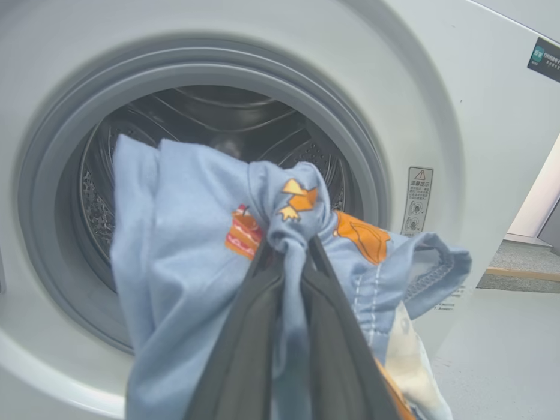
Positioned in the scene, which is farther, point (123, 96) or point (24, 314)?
point (24, 314)

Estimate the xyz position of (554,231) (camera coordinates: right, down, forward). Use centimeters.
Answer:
(148.8, 12.2, 150.5)

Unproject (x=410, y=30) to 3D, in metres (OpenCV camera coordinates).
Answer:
(0.095, -0.131, 0.207)

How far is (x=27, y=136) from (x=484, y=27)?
0.35 m

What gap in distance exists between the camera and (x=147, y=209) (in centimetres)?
9.6

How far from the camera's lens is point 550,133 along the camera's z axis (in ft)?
0.86

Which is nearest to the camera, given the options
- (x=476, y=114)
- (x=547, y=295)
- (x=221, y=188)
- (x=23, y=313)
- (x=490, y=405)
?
(x=221, y=188)

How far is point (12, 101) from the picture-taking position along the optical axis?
0.21 metres

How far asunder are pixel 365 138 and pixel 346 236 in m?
0.17

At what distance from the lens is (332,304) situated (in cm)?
7.2

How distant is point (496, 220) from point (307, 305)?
31.5cm

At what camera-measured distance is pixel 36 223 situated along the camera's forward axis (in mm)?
251

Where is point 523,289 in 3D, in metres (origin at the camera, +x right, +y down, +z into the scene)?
(1.156, 0.381, 1.341)

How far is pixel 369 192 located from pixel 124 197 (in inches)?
8.76

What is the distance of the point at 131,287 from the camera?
0.09 m

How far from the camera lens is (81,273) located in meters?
0.30

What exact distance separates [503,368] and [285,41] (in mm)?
1163

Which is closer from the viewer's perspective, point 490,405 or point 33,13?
point 33,13

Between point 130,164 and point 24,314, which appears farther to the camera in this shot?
point 24,314

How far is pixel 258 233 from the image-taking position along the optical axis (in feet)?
0.32

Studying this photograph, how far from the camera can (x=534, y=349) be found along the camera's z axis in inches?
39.21

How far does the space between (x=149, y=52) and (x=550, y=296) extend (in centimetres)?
189.9

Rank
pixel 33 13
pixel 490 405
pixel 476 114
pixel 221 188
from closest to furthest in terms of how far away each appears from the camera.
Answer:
pixel 221 188 → pixel 33 13 → pixel 476 114 → pixel 490 405
